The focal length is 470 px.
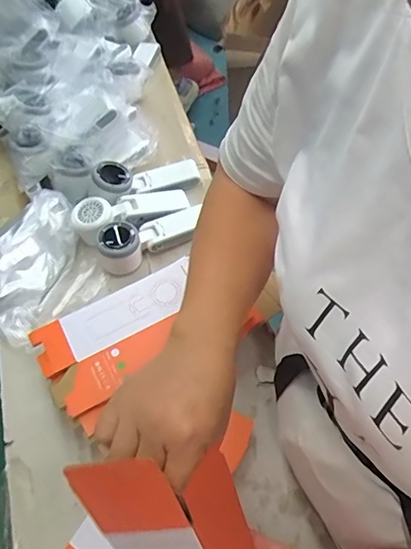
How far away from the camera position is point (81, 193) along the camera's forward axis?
721 mm

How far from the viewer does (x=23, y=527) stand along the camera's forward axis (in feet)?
1.671

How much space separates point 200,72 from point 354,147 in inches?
71.82

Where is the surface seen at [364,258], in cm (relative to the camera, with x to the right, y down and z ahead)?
(8.2, -0.8, 23.9)

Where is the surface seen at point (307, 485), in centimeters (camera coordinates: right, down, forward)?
(10.8, 22.5, 49.8)

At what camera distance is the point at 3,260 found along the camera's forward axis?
60.0 centimetres

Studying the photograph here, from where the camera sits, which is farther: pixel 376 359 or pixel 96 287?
pixel 96 287

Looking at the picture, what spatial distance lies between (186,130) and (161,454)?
0.627 meters

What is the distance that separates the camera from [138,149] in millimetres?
755

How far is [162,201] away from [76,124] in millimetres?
168

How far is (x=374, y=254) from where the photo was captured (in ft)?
0.773

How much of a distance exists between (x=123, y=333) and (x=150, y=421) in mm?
250

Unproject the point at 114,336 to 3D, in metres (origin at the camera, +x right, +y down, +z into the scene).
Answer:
(-0.105, 0.071, 0.545)

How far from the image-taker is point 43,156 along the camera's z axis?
0.680 metres

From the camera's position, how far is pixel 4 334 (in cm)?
61.0

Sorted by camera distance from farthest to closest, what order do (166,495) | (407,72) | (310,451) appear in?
(310,451), (166,495), (407,72)

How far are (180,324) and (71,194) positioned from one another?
428 millimetres

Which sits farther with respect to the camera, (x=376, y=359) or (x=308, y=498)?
(x=308, y=498)

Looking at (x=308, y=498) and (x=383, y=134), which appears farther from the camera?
(x=308, y=498)

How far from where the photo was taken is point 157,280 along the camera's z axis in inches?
22.91

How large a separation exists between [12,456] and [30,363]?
109 millimetres

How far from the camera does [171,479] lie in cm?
29.8

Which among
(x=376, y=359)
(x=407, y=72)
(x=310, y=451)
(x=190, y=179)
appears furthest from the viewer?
(x=190, y=179)
